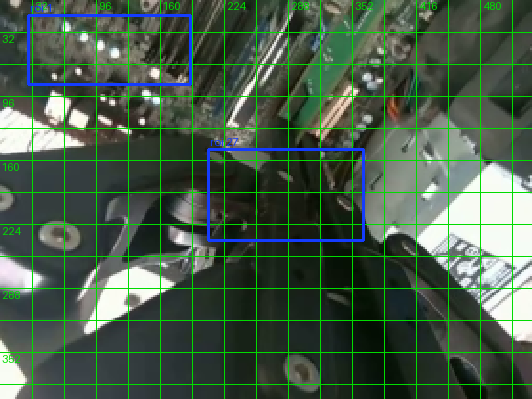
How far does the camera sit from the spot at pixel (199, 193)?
11.3 centimetres or so.

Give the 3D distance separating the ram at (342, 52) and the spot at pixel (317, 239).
I'd say 9.1 centimetres.

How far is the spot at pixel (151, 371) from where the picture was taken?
Approximately 6.5 centimetres.

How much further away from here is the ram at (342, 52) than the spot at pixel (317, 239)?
Depth difference is 6.5 centimetres.

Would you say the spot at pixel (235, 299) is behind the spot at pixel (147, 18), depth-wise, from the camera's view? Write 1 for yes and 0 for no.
0

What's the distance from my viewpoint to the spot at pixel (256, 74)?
29.8 centimetres from the camera.

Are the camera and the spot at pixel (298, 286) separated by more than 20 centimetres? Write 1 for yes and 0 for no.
0

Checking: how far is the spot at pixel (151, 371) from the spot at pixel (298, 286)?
Roughly 3.0 centimetres in a straight line.

